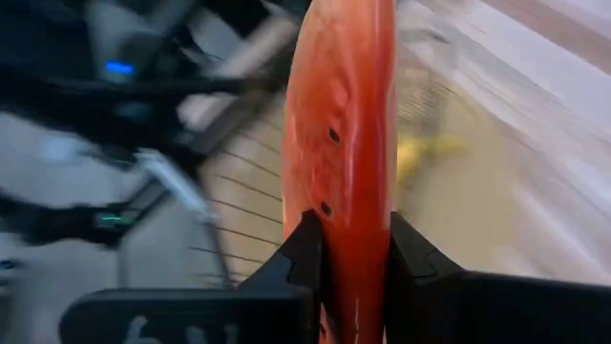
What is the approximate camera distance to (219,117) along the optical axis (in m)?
0.59

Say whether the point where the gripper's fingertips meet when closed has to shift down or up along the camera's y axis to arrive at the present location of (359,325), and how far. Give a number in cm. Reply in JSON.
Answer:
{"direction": "down", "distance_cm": 1.9}

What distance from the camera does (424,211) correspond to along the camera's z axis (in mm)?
345

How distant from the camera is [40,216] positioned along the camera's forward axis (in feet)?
1.72

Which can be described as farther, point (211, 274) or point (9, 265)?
point (9, 265)

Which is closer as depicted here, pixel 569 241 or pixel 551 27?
pixel 569 241

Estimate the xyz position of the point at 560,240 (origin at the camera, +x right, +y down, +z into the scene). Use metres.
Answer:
(0.227, 0.060, 0.276)

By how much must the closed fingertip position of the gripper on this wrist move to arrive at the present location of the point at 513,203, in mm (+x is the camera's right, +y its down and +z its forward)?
(192, 11, 196)

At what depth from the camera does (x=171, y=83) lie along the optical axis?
444 mm

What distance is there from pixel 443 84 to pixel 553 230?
20.2cm

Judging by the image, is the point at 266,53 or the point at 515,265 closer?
the point at 515,265

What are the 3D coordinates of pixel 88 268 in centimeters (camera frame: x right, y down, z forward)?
(-155.8, 67.1, 215.6)

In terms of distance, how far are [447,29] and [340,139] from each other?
424 millimetres

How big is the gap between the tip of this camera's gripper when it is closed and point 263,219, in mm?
365

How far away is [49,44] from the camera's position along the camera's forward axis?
1241mm

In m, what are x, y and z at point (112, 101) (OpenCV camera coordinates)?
(-0.270, -0.099, 0.420)

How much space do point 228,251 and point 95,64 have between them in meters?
1.19

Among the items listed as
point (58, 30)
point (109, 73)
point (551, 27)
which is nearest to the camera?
point (551, 27)

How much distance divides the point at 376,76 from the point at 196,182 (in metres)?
0.55

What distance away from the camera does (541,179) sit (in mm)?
300

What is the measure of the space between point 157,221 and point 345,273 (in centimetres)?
61.4

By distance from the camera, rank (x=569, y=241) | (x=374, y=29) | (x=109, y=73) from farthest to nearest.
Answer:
(x=109, y=73) > (x=569, y=241) > (x=374, y=29)

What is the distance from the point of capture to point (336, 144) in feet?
0.24

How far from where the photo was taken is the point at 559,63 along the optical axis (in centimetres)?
32.5

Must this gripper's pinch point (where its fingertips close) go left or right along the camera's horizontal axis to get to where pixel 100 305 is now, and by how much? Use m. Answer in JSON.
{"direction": "left", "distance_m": 0.035}

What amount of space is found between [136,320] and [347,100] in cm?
5.6

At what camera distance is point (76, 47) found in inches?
50.66
